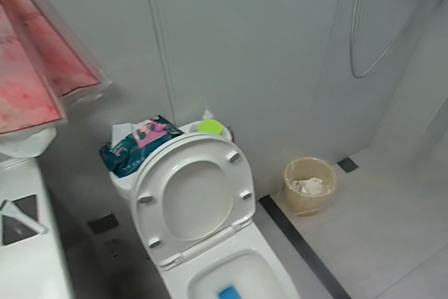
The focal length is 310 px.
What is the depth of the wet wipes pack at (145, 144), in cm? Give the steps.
Opposite edges: (105, 165), (174, 125)
Actual size ≈ 22.8 cm
Size in the image = √((174 − 105)² + (165 − 125)²) = 80 px
Distance from the camera = focal length × actual size ÷ size in the image = 310 × 22.8 ÷ 80 = 88.3 cm
